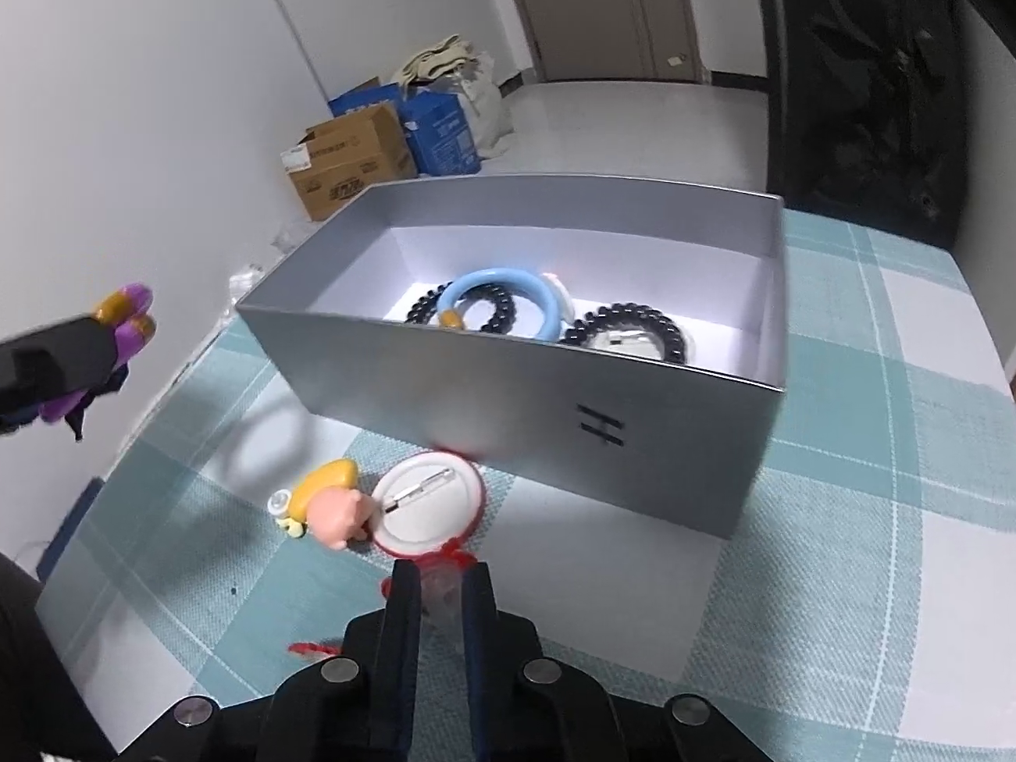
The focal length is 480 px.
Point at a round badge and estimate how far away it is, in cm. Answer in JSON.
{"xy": [432, 495], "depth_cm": 16.3}
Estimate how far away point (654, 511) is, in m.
0.132
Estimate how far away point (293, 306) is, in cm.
19.0
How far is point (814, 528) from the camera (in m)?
0.112
